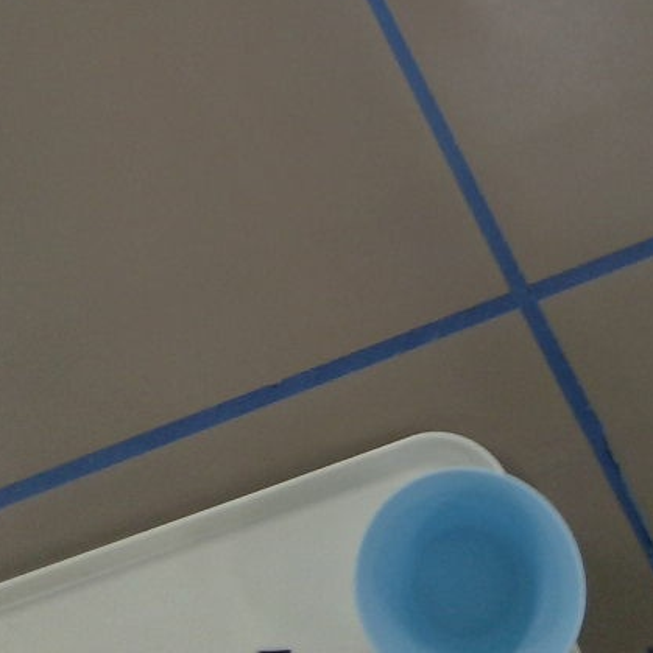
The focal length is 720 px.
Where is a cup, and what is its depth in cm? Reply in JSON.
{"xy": [469, 566], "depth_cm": 31.0}
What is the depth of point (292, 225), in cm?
39.1
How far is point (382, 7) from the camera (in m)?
0.447
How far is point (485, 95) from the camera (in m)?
0.415
